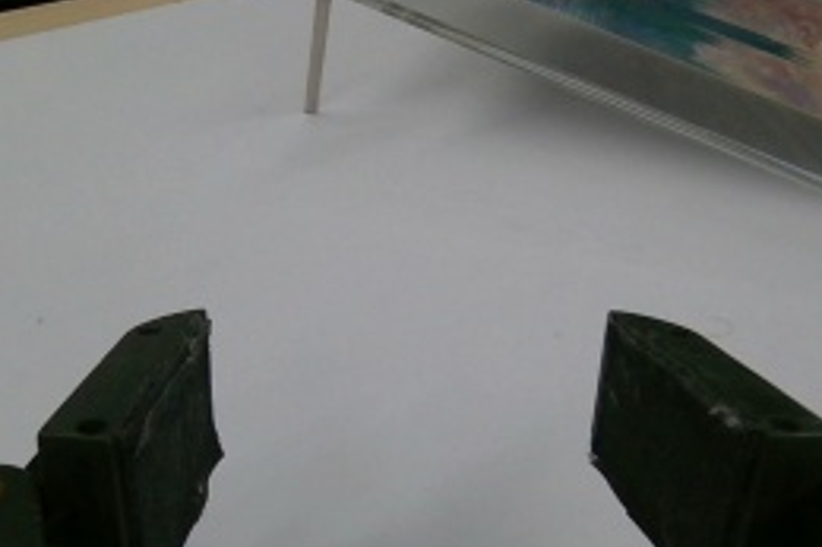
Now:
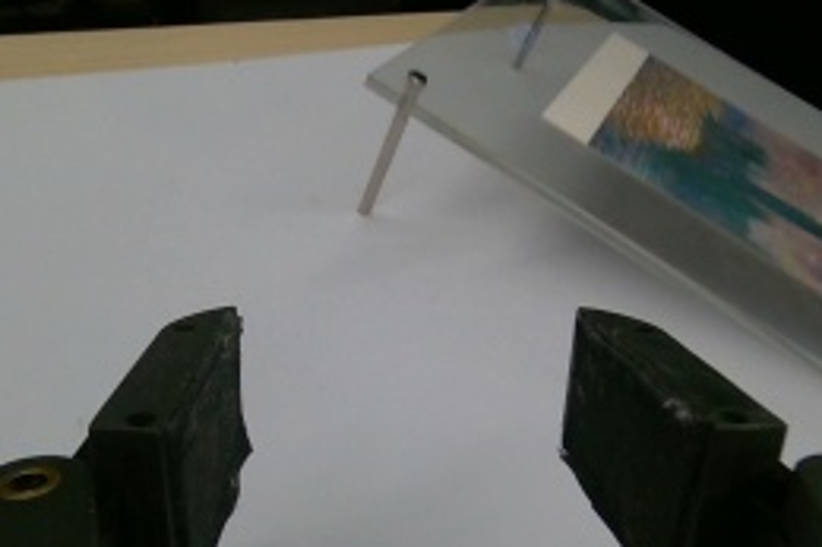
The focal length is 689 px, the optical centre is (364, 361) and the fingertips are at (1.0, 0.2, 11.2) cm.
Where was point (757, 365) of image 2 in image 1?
[725, 187]
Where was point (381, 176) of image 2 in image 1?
[318, 71]
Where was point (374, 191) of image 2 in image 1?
[315, 88]
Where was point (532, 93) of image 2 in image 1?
out of view
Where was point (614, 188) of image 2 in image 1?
[553, 35]
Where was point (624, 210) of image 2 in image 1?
[567, 54]
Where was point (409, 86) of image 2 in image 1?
out of view
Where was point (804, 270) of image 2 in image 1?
[757, 82]
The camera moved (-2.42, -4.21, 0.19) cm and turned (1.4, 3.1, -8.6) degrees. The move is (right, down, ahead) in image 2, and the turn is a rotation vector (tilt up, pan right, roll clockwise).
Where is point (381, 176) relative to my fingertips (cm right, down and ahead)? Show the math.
Same point in image 1: (318, 71)
Lens distortion: small
Without the rotation = (318, 71) rotated by (-1.4, -3.1, 8.6) degrees = (324, 83)
Disparity in y = 83 − 176 = -93 px
Pixels from centre = 83 − 361 = -278 px
Depth = (focal length × move down − pixels from centre × move ahead) ÷ disparity = (689 × (-4.21) − (-278) × 0.19) ÷ (-93) = (-2900.69 − (-52.82)) ÷ (-93) = -2847.87 ÷ (-93) = 30.6 cm
Right of the camera = (x − centre x) × depth ÷ focal length = (381 − 364) × 30.6 ÷ 689 = 0.8 cm
Down from the camera = (y − centre y) × depth ÷ focal length = (176 − 361) × 30.6 ÷ 689 = -8.2 cm
From the fingertips = (right, down, depth) − fingertips = (0.8, -8.2, 30.6) − (1.0, 0.2, 11.2) = (-0.2, -8.4, 19.4) cm
Would the fingertips close on that exact spot? no
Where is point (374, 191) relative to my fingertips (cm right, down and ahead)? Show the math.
Same point in image 1: (315, 88)
Lens distortion: small
Without the rotation = (315, 88) rotated by (-1.4, -3.1, 8.6) degrees = (318, 99)
Disparity in y = 99 − 191 = -92 px
Pixels from centre = 99 − 361 = -262 px
Depth = (focal length × move down − pixels from centre × move ahead) ÷ disparity = (689 × (-4.21) − (-262) × 0.19) ÷ (-92) = (-2900.69 − (-49.78)) ÷ (-92) = -2850.91 ÷ (-92) = 31.0 cm
Right of the camera = (x − centre x) × depth ÷ focal length = (374 − 364) × 31.0 ÷ 689 = 0.4 cm
Down from the camera = (y − centre y) × depth ÷ focal length = (191 − 361) × 31.0 ÷ 689 = -7.6 cm
From the fingertips = (right, down, depth) − fingertips = (0.4, -7.6, 31.0) − (1.0, 0.2, 11.2) = (-0.6, -7.8, 19.8) cm
Would the fingertips close on that exact spot? no
